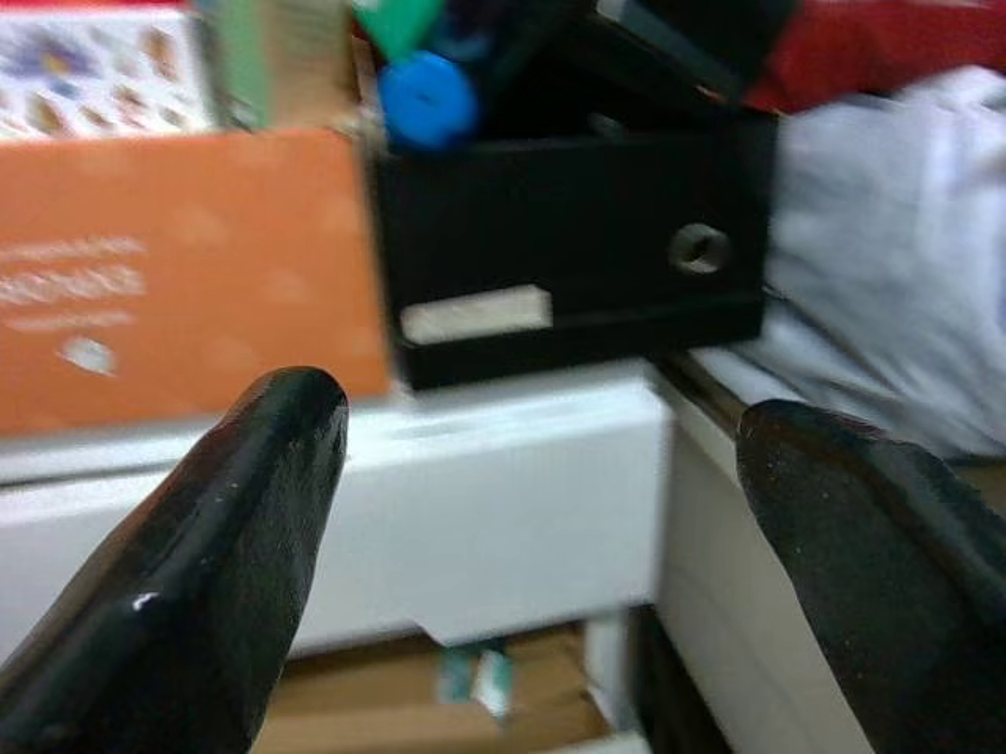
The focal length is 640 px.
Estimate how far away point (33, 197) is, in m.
0.273
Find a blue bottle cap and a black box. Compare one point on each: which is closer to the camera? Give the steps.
Blue bottle cap: pixel (428, 95), depth ≈ 26.6 cm
Black box: pixel (620, 244), depth ≈ 31.3 cm
Depths: 26.6 < 31.3
Closer to the camera: blue bottle cap
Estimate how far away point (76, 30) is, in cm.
26.8
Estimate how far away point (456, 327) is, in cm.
32.2
